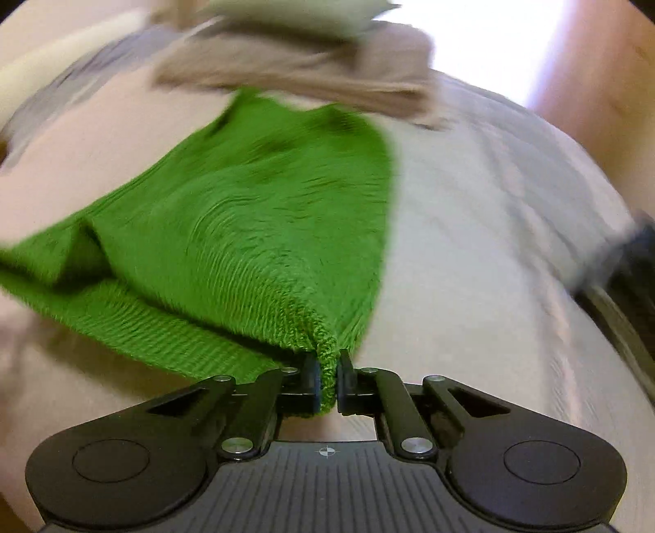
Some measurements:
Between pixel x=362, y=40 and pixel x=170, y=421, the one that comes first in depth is pixel x=170, y=421.
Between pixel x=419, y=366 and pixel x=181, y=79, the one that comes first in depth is pixel x=419, y=366.
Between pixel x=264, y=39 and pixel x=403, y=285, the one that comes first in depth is pixel x=403, y=285.
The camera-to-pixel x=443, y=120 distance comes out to 530 millimetres.
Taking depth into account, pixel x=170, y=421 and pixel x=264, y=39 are 728 millimetres apart.
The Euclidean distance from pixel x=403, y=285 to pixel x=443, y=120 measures 467 millimetres.
